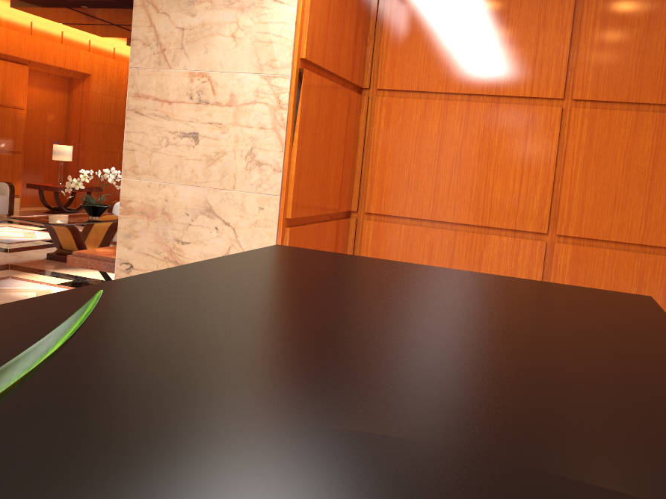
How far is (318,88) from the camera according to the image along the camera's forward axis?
11.4 feet

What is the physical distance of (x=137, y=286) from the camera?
1106mm

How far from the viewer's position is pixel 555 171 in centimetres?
395

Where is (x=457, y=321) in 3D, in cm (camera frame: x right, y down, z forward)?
(20, 12, 108)

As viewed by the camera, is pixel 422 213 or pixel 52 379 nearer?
pixel 52 379

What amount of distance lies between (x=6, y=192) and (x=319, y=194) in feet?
29.1

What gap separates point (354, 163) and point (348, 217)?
37 centimetres

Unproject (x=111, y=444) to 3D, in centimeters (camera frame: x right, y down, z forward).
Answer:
(-17, 15, 52)

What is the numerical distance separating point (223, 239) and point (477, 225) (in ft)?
5.29

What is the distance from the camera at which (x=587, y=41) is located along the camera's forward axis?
3.80 m

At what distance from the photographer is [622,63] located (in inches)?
148

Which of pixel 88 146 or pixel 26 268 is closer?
pixel 26 268

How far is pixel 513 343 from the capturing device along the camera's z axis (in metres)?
0.97

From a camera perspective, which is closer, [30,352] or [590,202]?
[30,352]

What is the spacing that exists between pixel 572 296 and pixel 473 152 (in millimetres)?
2747

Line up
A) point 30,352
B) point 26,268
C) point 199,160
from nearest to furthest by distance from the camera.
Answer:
point 30,352 → point 199,160 → point 26,268

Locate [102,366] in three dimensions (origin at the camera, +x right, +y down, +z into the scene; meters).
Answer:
(-0.24, 0.12, 0.70)

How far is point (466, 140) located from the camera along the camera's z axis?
4.07m

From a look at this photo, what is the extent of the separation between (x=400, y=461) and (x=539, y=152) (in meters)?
3.67

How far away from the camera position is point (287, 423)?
1.97ft

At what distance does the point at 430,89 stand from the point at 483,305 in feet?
10.1

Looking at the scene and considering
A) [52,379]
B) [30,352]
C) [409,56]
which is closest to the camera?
[30,352]

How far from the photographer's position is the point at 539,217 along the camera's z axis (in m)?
3.98
